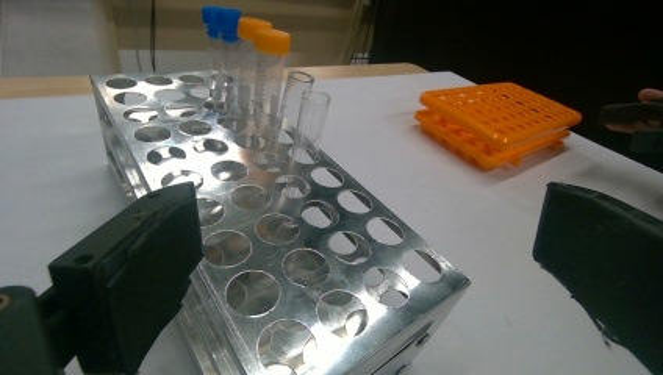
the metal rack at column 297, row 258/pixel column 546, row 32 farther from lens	pixel column 546, row 32
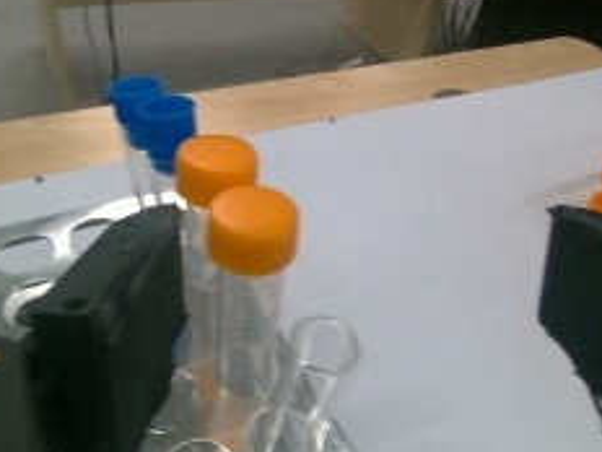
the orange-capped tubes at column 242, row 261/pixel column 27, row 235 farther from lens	pixel column 27, row 235
